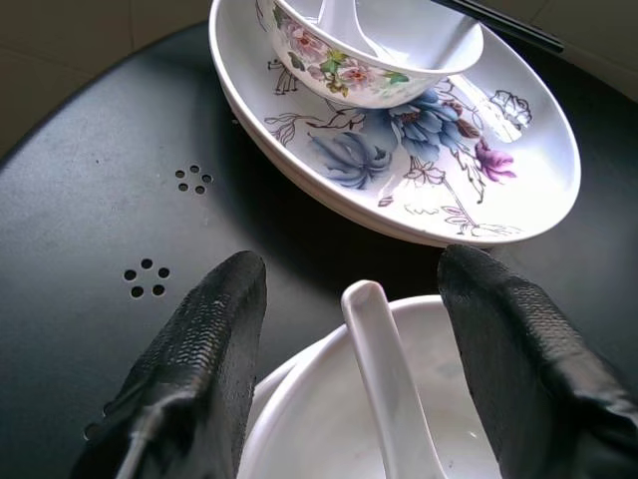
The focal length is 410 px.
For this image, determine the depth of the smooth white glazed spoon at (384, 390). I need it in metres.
0.108 metres, roughly.

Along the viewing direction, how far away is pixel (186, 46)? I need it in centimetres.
It's roughly 22.5 centimetres from the lens.

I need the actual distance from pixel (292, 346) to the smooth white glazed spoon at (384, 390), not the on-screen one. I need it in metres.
Around 0.055 metres.

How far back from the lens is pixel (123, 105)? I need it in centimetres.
19.0 centimetres, roughly.

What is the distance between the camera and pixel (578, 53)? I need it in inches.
Maybe 16.4 inches.

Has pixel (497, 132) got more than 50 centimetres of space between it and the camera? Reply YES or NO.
NO

